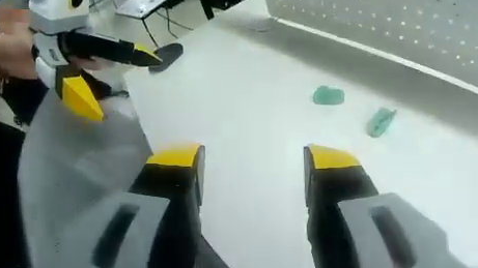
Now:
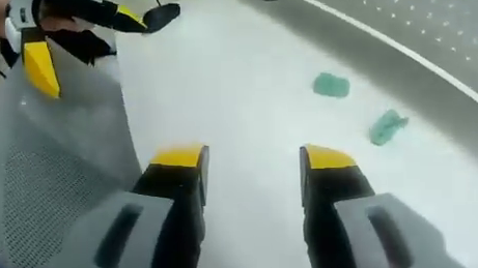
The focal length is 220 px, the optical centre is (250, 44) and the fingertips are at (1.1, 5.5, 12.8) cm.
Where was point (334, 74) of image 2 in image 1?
[330, 86]
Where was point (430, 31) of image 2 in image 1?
[407, 36]
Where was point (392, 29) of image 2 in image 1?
[374, 40]
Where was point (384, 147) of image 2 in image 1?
[380, 138]
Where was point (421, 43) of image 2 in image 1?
[401, 48]
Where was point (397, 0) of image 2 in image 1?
[375, 15]
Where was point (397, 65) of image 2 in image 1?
[384, 70]
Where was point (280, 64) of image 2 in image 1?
[281, 85]
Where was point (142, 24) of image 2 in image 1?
[158, 59]
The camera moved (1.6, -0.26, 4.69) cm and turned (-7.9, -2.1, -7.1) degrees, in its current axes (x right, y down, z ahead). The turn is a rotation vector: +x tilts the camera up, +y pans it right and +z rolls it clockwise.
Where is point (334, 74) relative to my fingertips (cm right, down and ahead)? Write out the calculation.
Match in image 1: (330, 86)
Lens distortion: small
Without the rotation = (330, 86) rotated by (7.9, 2.1, 7.1) degrees = (334, 66)
Parallax in y = 66 − 74 = -8 px, too small to triangulate
Depth by eye ≈ 27.2 cm
Right of the camera ≈ 11.0 cm
Down from the camera ≈ 4.0 cm
From the fingertips = (right, down, depth) − fingertips = (11.0, 4.0, 27.2) − (1.1, 5.5, 12.8) = (9.9, -1.5, 14.4) cm
Would closing now pinch that exact spot? no
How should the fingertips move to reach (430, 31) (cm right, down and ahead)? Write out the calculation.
Match in image 1: (407, 36)
Lens distortion: too large to triangulate
Depth by eye ≈ 21.5 cm
Right of the camera ≈ 23.5 cm
Down from the camera ≈ -1.6 cm
From the fingertips = (right, down, depth) − fingertips = (23.5, -1.6, 21.5) − (1.1, 5.5, 12.8) = (22.4, -7.1, 8.7) cm
Would closing now pinch that exact spot? no
